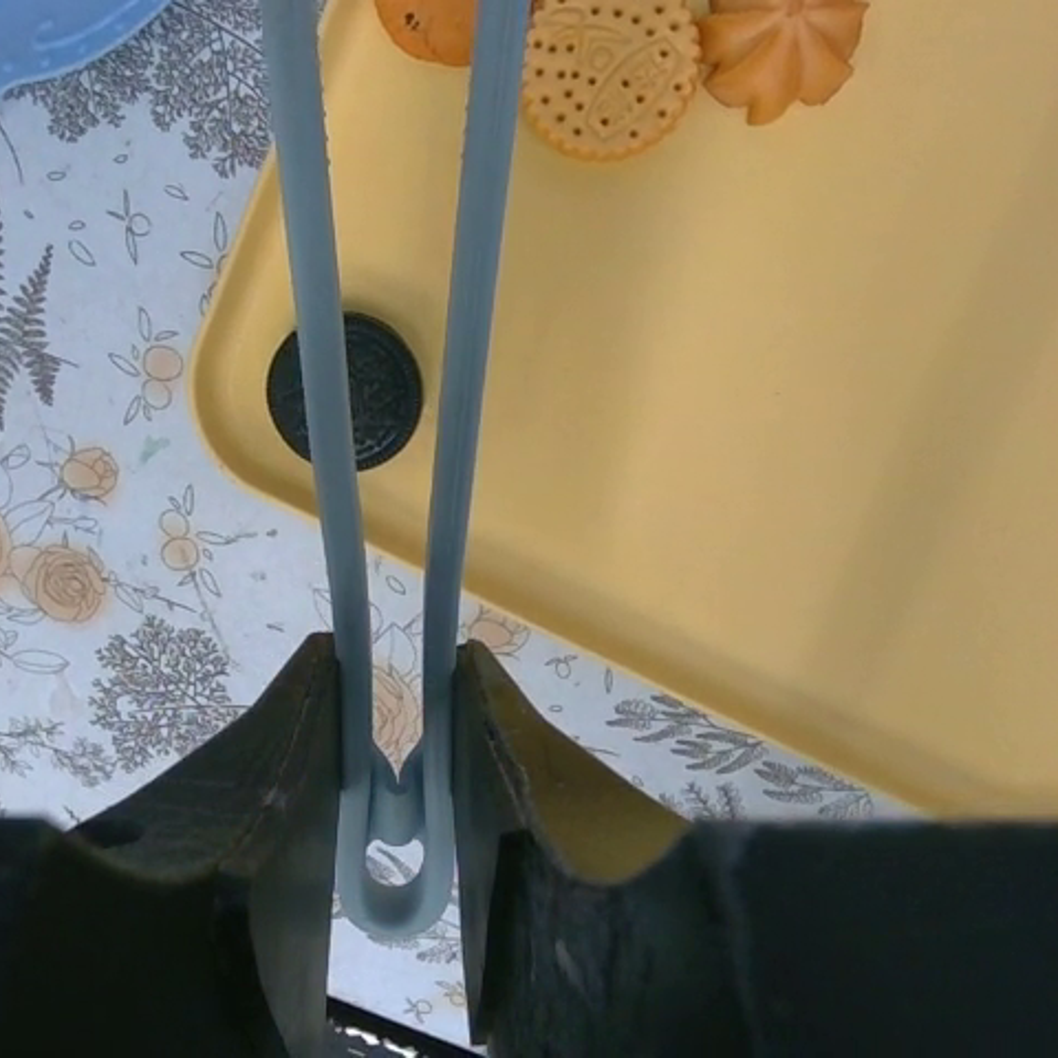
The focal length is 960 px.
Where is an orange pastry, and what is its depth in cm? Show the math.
Position in the image: (761, 45)
Endpoints: (706, 62), (849, 62)
Apparent span = 849 − 706 = 143 px
True span ≈ 3.6 cm
Depth = focal length × true span / apparent span = 960 × 3.6 / 143 = 24.2 cm
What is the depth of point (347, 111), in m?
0.269
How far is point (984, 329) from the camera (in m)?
0.261
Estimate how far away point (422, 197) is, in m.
0.273
